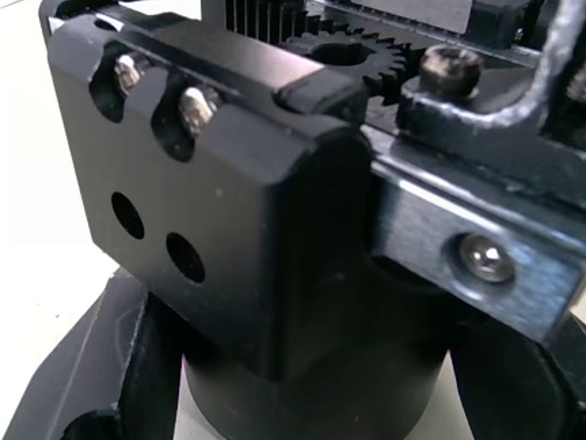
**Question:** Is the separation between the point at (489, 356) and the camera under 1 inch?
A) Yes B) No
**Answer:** B)

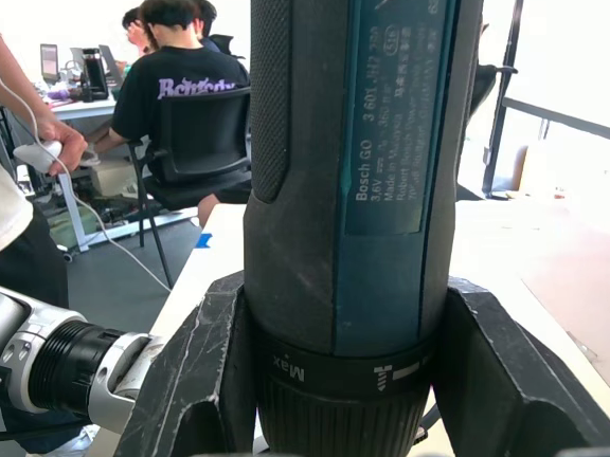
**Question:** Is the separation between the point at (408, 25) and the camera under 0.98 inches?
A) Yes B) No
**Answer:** B)

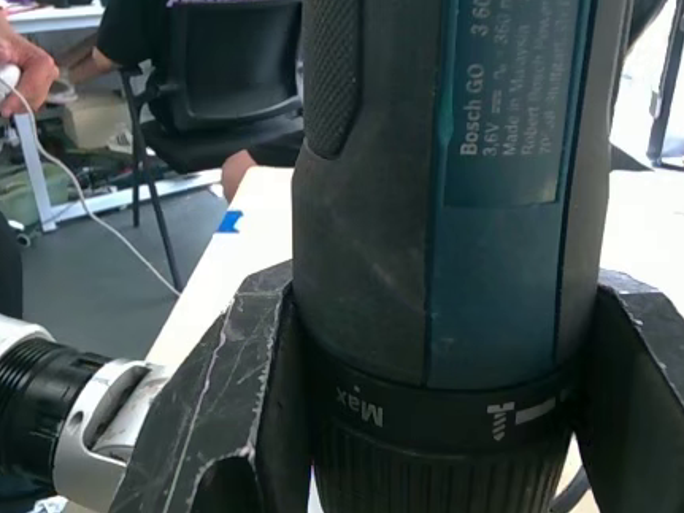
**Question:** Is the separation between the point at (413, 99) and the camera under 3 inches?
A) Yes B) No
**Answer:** A)

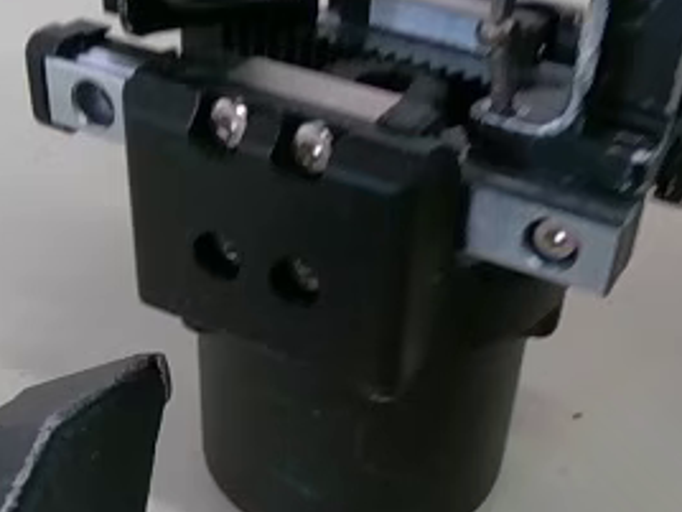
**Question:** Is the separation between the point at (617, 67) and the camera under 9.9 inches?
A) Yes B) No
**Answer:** A)

